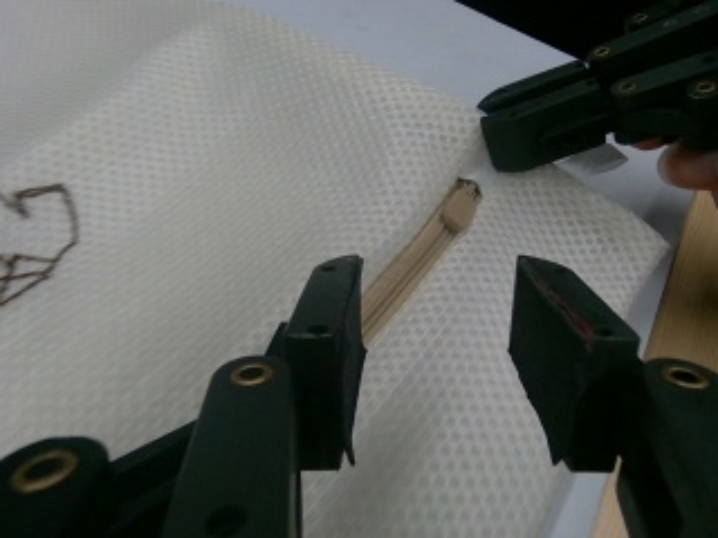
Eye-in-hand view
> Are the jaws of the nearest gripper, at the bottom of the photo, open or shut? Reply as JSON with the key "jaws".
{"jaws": "open"}
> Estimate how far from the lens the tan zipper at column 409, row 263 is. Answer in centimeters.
17.4 cm
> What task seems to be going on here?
Two grippers seem to be working on the zipper of a white fabric item, perhaps to open or close it.
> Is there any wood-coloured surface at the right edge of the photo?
Yes, there is.
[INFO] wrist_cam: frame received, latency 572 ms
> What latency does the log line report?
The log line reports a latency of 572 ms.
